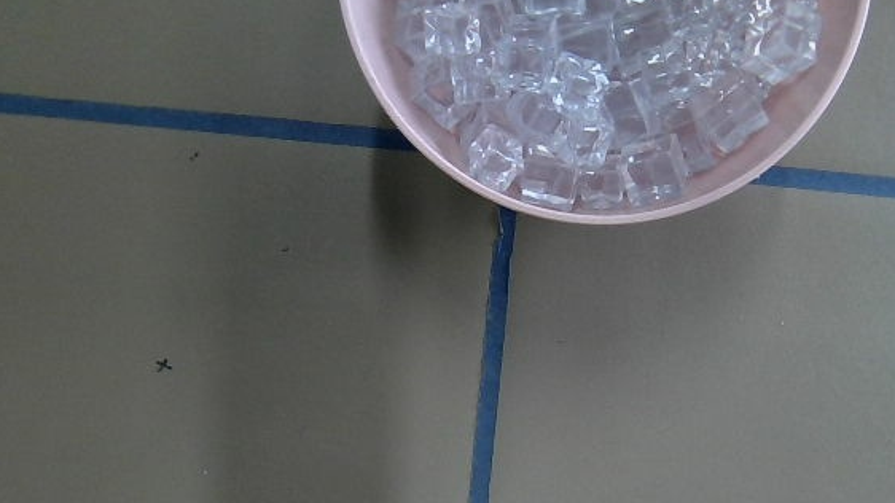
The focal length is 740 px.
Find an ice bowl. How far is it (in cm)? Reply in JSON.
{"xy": [607, 77], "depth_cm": 31.1}
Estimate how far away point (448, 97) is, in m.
0.322
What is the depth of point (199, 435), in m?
0.379
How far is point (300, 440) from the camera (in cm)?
37.9
